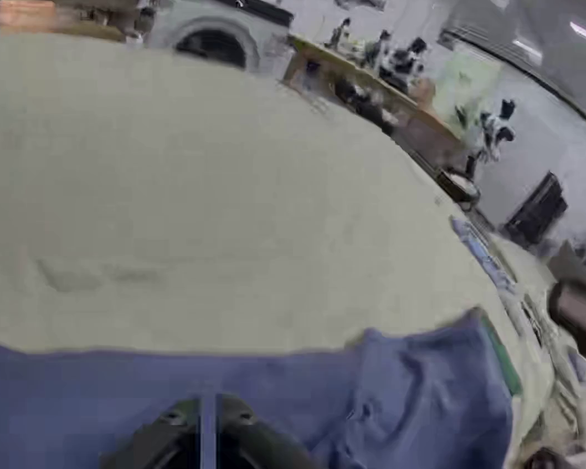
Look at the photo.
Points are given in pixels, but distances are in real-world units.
Going straight from the spot at pixel (136,274) to the spot at pixel (195,348) covers 6.6 centimetres.
Relative to the camera, the spot at pixel (81,427) sits at a depth of 10.9 centimetres.
Of the spot at pixel (383,188) and the spot at pixel (136,274), the camera is closer to the spot at pixel (136,274).
Between the spot at pixel (195,348) and the spot at pixel (372,157), the one that lies farther from the camera is the spot at pixel (372,157).
